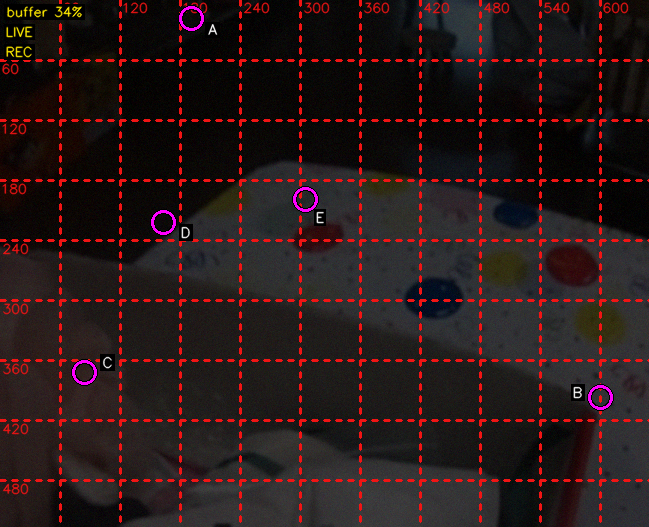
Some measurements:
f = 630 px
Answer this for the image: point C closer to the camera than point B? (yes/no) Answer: Yes
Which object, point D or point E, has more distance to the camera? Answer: point D
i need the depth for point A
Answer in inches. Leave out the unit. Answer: 121.8
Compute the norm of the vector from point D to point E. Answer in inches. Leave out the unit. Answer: 56.3
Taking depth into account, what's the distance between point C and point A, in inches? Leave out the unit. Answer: 127.3
